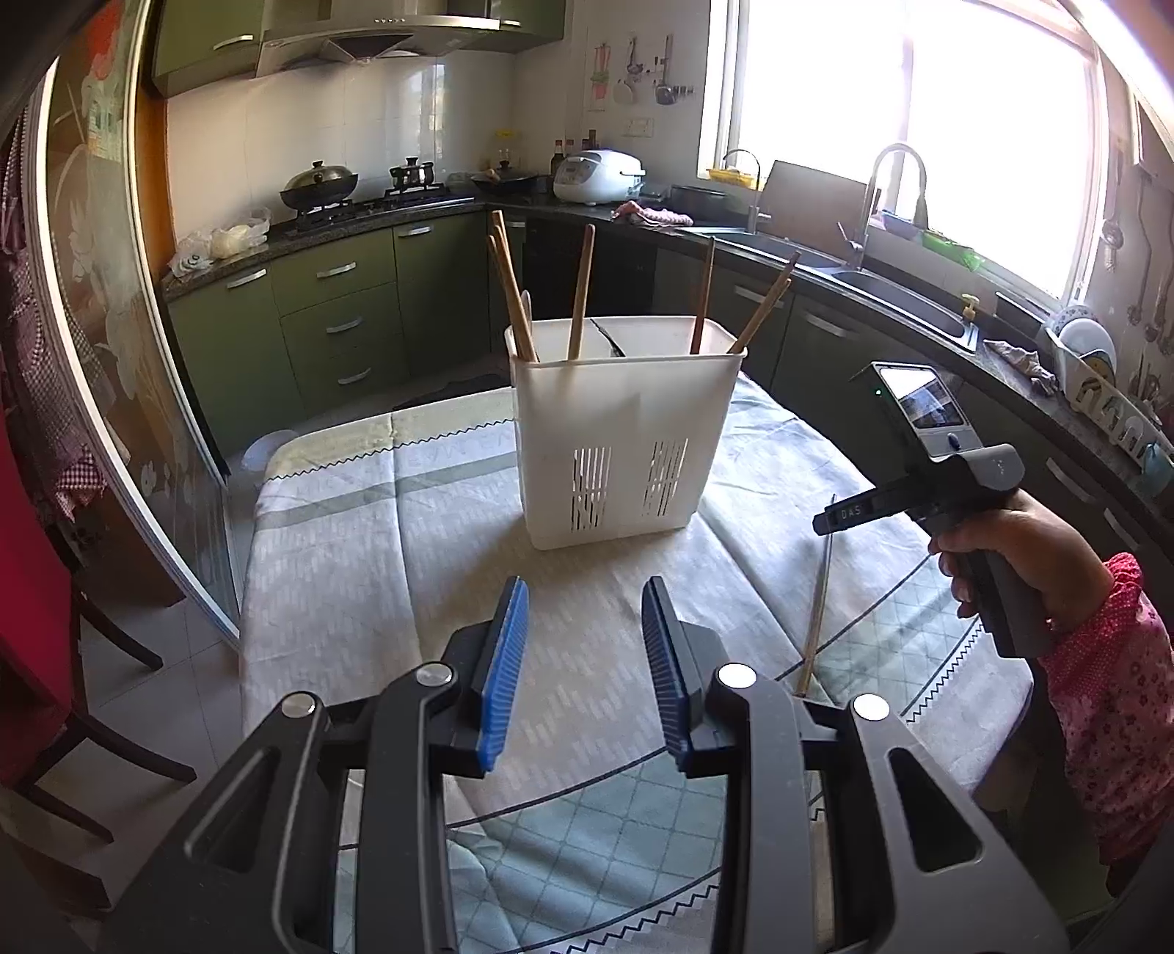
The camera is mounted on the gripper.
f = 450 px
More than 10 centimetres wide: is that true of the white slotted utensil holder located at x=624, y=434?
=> Yes
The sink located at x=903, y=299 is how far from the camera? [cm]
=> 95 centimetres
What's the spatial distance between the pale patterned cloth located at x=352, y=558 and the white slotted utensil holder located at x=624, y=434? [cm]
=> 23 centimetres
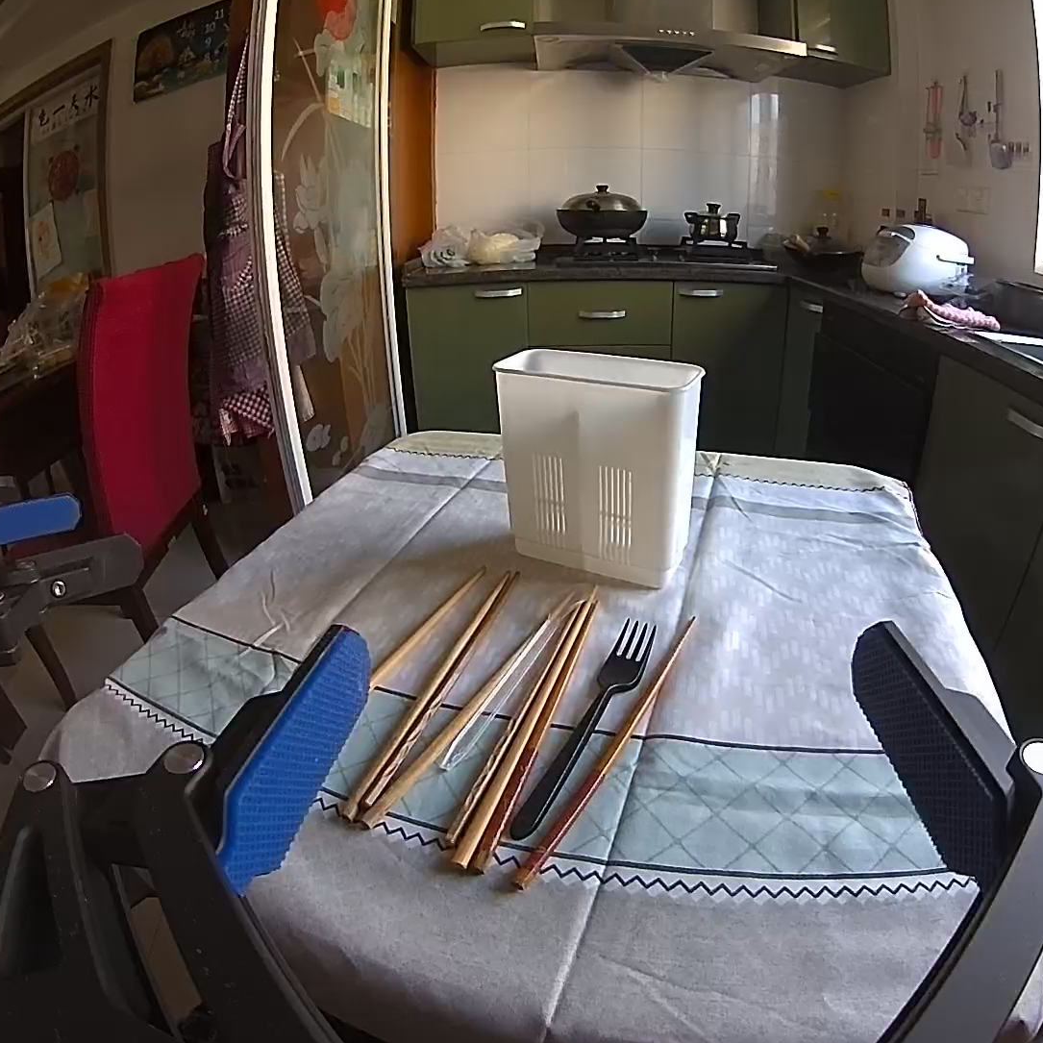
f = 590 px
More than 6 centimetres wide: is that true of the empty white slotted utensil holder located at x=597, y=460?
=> Yes
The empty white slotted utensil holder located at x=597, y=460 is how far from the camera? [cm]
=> 41 centimetres
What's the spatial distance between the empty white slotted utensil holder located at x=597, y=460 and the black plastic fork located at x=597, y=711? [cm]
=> 17 centimetres
